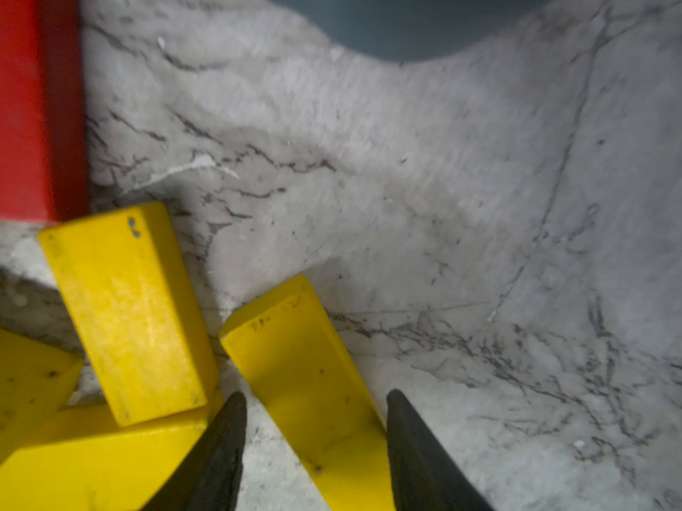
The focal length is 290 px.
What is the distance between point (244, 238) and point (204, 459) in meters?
0.056

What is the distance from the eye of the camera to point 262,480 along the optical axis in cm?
11.4

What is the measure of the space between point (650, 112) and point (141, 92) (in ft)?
0.533

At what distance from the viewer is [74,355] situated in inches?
3.56

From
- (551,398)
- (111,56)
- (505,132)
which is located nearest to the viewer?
(111,56)

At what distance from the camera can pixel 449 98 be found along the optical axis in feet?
0.301

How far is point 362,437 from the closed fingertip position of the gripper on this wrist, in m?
0.017

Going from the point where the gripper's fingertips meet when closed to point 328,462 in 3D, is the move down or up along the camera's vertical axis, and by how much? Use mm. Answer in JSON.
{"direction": "down", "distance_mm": 17}

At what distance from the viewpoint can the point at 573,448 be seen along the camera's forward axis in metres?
0.134

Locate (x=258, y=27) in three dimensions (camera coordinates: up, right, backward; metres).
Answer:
(0.061, -0.024, -0.078)

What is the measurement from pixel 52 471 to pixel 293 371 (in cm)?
7.9

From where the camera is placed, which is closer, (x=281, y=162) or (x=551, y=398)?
(x=281, y=162)

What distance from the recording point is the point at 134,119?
78 millimetres

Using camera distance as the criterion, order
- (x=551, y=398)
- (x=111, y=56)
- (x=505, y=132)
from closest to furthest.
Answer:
(x=111, y=56) < (x=505, y=132) < (x=551, y=398)

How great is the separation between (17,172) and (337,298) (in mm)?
93

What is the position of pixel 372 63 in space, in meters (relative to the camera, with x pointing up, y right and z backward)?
(0.054, 0.009, -0.085)

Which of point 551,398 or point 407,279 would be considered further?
point 551,398

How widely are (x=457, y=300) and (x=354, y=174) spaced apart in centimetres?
5.7

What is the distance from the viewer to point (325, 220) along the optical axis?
94 mm

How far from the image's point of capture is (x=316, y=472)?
3.90 inches

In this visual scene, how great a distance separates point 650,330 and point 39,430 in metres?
0.224

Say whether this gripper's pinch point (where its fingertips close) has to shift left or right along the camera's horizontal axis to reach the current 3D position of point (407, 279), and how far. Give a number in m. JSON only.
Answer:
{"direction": "right", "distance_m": 0.031}

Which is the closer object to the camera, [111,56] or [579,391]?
[111,56]

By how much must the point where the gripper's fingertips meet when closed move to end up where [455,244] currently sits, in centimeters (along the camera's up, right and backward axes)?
(5.2, 4.7, -0.7)

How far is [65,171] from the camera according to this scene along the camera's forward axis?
0.070 metres

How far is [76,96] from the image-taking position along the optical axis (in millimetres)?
71

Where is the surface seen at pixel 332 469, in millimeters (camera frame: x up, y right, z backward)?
(-68, -4, -99)
